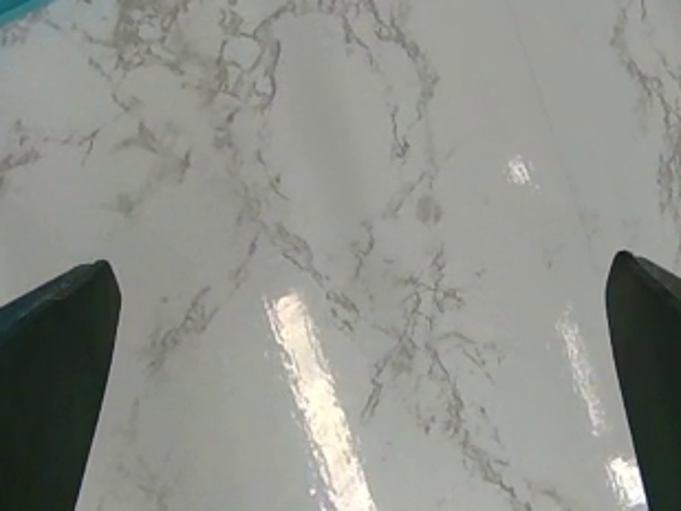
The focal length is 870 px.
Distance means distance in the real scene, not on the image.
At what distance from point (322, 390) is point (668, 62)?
0.844 ft

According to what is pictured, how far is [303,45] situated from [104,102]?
0.091 metres

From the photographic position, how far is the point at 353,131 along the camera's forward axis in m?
0.386

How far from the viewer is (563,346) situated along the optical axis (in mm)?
411

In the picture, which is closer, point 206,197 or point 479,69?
point 206,197

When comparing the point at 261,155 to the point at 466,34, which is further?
the point at 466,34

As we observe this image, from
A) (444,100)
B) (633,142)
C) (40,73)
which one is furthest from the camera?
(633,142)

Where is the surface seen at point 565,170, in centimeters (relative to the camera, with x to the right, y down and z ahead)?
(11.1, -4.2, 42.1)

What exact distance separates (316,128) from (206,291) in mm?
86

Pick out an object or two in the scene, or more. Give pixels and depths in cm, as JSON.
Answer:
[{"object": "bare table", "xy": [360, 302], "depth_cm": 37.9}]

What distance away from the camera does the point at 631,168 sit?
17.14 inches

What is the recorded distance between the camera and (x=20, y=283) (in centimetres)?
33.4

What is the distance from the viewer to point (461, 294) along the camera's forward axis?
15.59 inches

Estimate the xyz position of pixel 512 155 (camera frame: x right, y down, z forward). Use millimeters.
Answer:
(83, -49, 412)

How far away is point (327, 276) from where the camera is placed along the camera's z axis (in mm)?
375

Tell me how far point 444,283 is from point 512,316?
3.8cm

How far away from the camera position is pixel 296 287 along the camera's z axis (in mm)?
370

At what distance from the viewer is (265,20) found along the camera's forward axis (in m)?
0.377
